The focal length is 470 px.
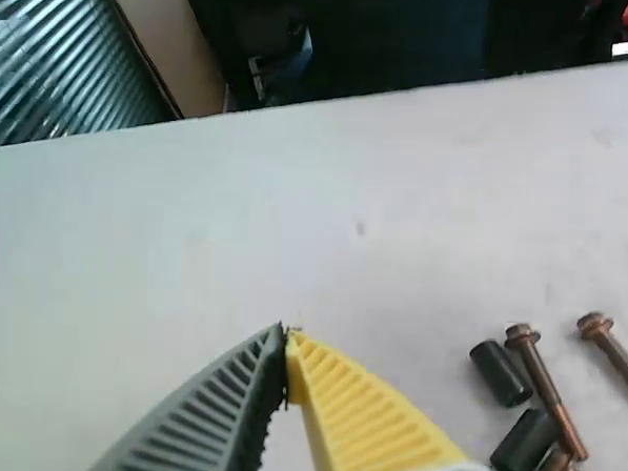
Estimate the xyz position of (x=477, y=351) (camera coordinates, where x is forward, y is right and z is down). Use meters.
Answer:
(0.273, 0.094, 0.067)

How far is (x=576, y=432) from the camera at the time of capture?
0.238 m

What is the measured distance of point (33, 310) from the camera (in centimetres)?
38.6

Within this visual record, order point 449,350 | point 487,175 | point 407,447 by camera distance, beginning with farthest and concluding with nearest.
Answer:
point 487,175, point 449,350, point 407,447

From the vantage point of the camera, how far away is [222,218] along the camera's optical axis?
41.6 cm

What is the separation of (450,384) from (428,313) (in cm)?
4.9

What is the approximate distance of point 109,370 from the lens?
32.7cm

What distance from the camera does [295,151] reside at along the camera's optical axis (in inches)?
18.53

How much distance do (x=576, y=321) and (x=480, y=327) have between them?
55 millimetres

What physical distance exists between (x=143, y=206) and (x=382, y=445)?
415 millimetres

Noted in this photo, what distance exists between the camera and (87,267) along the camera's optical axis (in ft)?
1.347

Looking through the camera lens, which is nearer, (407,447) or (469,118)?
(407,447)

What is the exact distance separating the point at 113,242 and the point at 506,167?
345 mm

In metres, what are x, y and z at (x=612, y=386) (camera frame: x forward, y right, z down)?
(0.251, 0.159, 0.080)

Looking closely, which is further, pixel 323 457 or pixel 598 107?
pixel 598 107

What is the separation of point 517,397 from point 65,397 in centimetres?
28.4

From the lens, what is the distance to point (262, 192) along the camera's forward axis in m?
0.431

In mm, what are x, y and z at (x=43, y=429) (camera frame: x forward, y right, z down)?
(307, -175, 126)

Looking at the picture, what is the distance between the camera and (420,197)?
1.260 ft

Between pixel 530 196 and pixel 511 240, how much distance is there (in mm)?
49

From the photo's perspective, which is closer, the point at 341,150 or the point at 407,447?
the point at 407,447

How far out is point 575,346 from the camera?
0.270m

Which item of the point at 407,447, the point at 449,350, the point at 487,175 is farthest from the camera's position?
the point at 487,175
